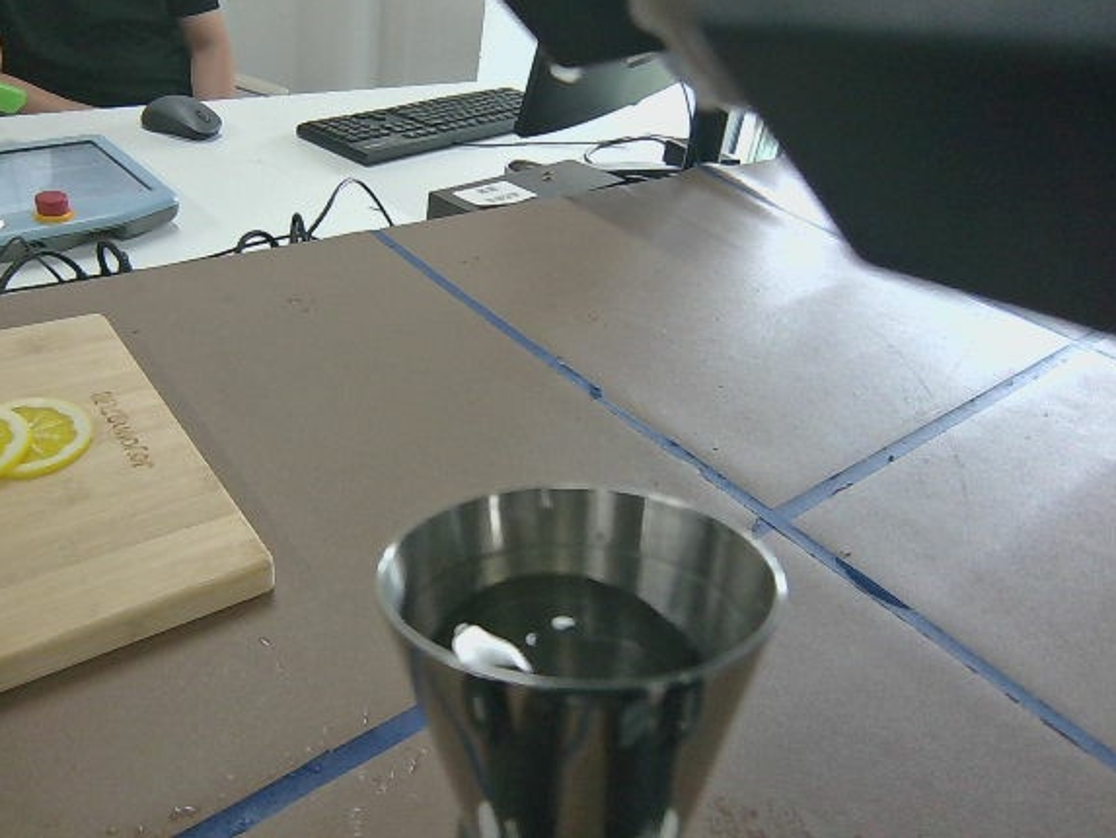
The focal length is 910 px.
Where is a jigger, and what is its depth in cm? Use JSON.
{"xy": [635, 605], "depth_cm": 14.1}
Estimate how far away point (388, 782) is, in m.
0.316
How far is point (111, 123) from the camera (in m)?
1.167
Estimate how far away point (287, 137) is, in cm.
120.5
